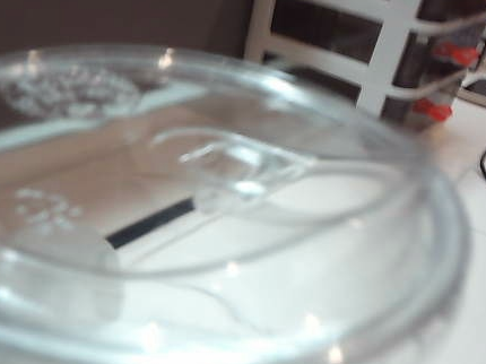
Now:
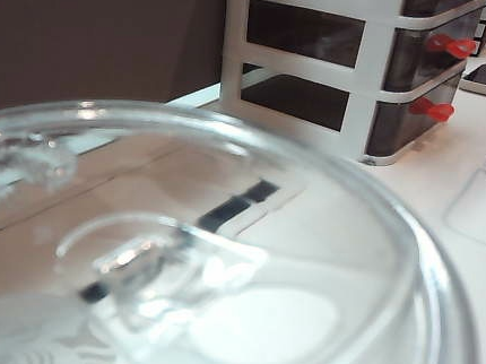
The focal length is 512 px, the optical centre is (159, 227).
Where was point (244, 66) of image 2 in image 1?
[265, 56]
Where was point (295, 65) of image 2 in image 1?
[314, 56]
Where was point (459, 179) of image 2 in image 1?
[452, 173]
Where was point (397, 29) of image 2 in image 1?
[411, 32]
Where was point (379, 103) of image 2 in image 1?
[387, 98]
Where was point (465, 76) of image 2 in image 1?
[463, 86]
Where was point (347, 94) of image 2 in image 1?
[360, 86]
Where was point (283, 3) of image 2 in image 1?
[306, 2]
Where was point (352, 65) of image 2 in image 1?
[367, 60]
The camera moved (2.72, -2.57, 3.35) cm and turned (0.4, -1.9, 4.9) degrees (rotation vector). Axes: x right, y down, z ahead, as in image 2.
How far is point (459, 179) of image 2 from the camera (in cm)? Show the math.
In image 1: (452, 173)
Lens distortion: small
With the camera's turn undone = (452, 173) rotated by (-0.4, 1.9, -4.9) degrees = (469, 150)
Parallax in y = 150 - 179 = -29 px
Pixels from centre = 150 - 227 = -77 px
Depth = (focal length × move down - pixels from centre × move ahead) / parallax = (512 × (-2.57) - (-77) × 3.35) / (-29) = (-1315.84 - (-257.95)) / (-29) = -1057.89 / (-29) = 36.5 cm
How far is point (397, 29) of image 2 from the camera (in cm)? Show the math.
In image 1: (411, 32)
Lens distortion: small
With the camera's turn undone = (411, 32) rotated by (-0.4, 1.9, -4.9) degrees = (414, 11)
Parallax in y = 11 - 29 = -18 px
Pixels from centre = 11 - 227 = -216 px
Depth = (focal length × move down - pixels from centre × move ahead) / parallax = (512 × (-2.57) - (-216) × 3.35) / (-18) = (-1315.84 - (-723.6)) / (-18) = -592.24 / (-18) = 32.9 cm
